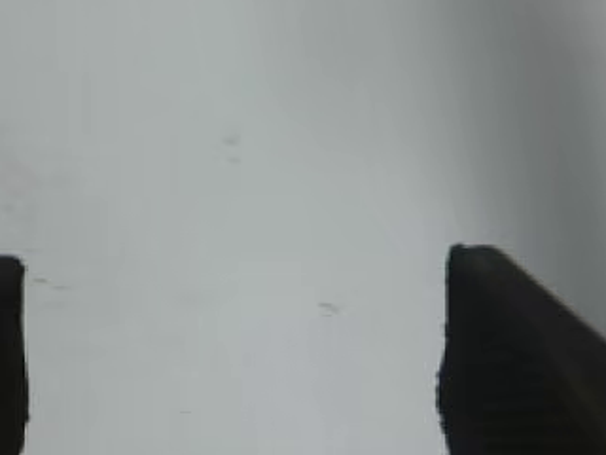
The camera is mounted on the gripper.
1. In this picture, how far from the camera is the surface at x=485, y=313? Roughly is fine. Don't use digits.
ten centimetres
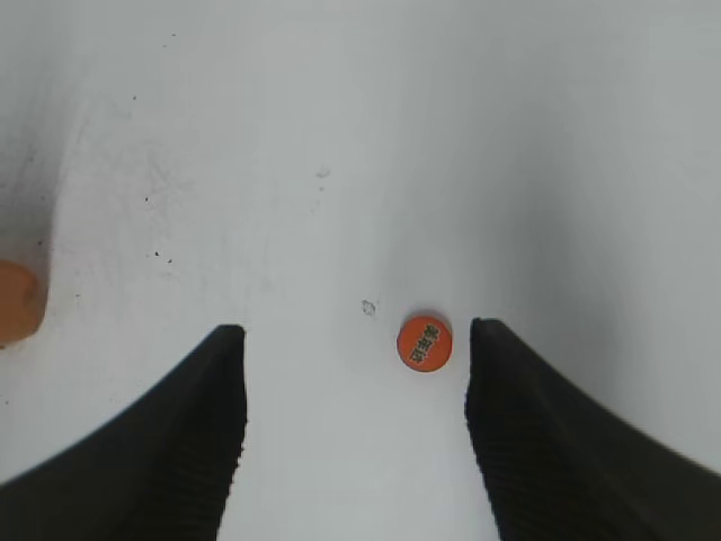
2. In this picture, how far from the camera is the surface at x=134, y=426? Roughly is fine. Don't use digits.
eight centimetres
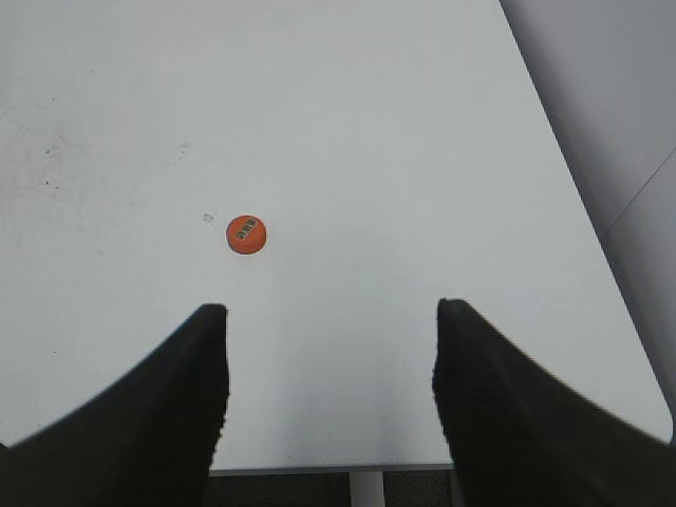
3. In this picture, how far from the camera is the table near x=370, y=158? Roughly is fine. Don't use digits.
forty-five centimetres
